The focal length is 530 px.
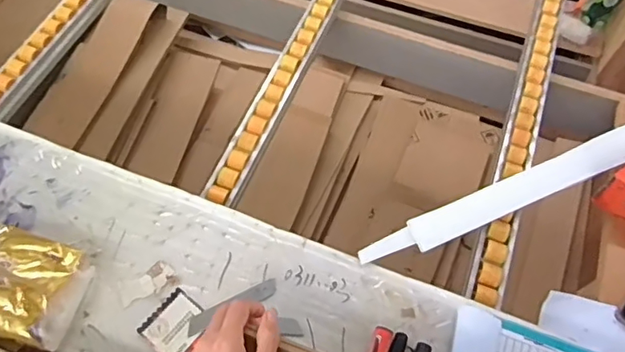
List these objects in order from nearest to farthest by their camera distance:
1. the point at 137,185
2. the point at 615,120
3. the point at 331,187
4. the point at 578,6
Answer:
the point at 137,185
the point at 615,120
the point at 331,187
the point at 578,6

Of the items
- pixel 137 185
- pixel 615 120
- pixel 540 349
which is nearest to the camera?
pixel 540 349

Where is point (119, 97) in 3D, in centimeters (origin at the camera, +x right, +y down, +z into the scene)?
(-47.4, -19.1, 126.6)

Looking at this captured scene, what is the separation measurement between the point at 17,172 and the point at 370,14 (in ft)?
4.278

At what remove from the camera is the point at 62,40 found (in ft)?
2.608

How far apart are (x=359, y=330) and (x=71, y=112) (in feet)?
3.103

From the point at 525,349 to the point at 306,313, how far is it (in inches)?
9.03

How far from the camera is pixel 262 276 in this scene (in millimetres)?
587

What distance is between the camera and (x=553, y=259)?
1169 millimetres

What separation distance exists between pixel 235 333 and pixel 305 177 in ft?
2.867

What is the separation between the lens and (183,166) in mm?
1304

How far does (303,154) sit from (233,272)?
2.524 ft

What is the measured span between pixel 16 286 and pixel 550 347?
55.1 cm

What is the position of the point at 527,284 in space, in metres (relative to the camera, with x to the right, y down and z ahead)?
(0.465, 0.236, 1.160)

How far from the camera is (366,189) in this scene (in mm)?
1288

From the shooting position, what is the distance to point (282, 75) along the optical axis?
0.772 m

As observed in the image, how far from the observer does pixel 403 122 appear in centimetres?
138.1

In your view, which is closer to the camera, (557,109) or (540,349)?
(540,349)

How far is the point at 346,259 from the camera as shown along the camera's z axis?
0.606m

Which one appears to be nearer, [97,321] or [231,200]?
[97,321]

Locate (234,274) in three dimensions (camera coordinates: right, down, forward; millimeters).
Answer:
(-88, 109, 584)

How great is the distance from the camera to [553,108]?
0.865 metres

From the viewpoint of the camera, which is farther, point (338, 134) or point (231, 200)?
point (338, 134)
